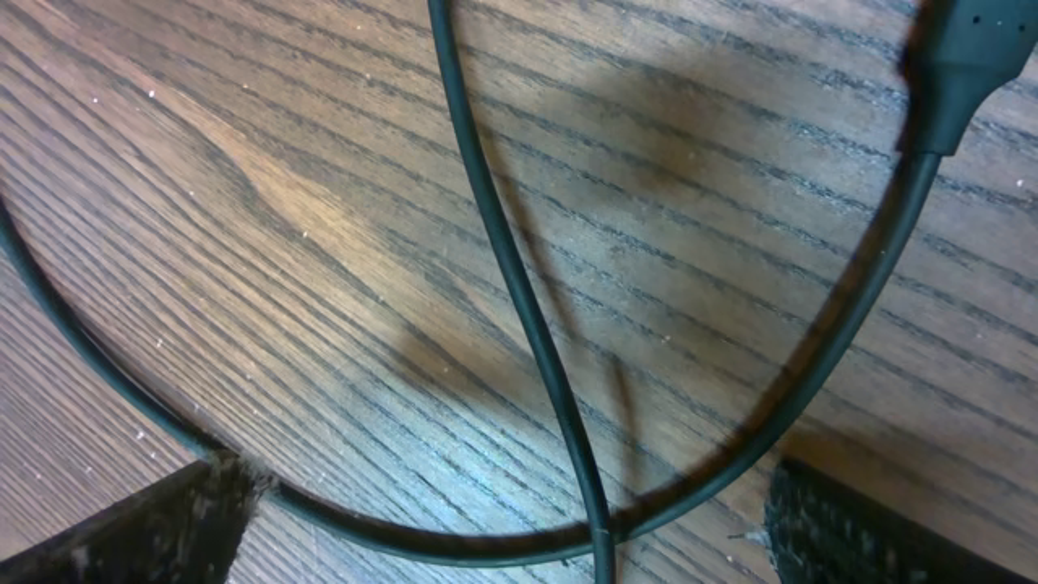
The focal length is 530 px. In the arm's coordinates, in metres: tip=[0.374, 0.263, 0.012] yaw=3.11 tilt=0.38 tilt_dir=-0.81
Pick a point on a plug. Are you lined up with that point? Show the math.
Plug: at (978, 34)
Going straight down, the gripper lands at: (538, 438)
Error right in the image ≈ 0.065 m
Error up in the image ≈ 0.073 m
Image right, in the arm's axes = (cos(yaw), sin(yaw)) = (cos(3.11), sin(3.11)) = (-1.000, 0.032)
Image up, in the arm's axes = (-sin(yaw), cos(yaw)) = (-0.032, -1.000)
Move = error right * image right + error up * image up = 0.065 * (-1.000, 0.032) + 0.073 * (-0.032, -1.000) = (-0.067, -0.071) m
Goal = tip + move = (0.374, 0.263) + (-0.067, -0.071) = (0.307, 0.192) m
Distance to move = sqrt((-0.067)^2 + (-0.071)^2) = 0.098 m
Lined up (within 0.02 m)? 0.098 >= 0.02, so no
